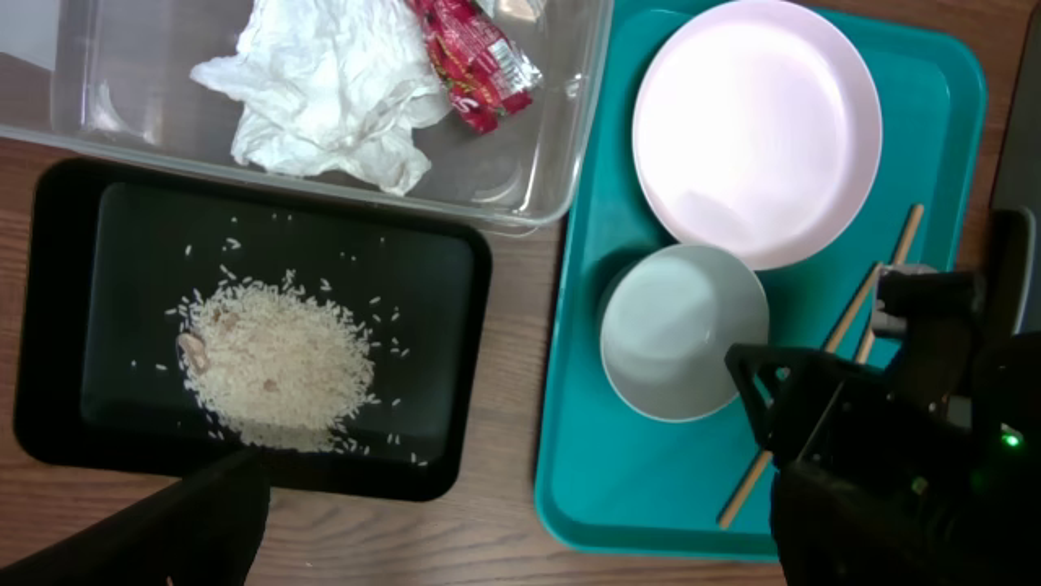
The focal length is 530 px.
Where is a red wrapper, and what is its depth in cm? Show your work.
Location: (490, 74)
Edges: (439, 73), (498, 29)
Size in the image = √((498 − 439)² + (73 − 29)²) = 74 px
Actual size ≈ 5.0 cm
Distance from the camera = focal length × actual size / size in the image = 530 × 5.0 / 74 = 35.8 cm
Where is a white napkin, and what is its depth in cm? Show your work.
Location: (331, 75)
Edges: (208, 62), (449, 106)
Size in the image = √((449 − 208)² + (106 − 62)²) = 245 px
Actual size ≈ 15.4 cm
Distance from the camera = focal length × actual size / size in the image = 530 × 15.4 / 245 = 33.3 cm
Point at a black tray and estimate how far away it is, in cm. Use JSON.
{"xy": [109, 414], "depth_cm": 36.0}
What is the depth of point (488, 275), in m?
0.365
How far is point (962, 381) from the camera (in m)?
0.257
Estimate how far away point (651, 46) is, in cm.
37.7
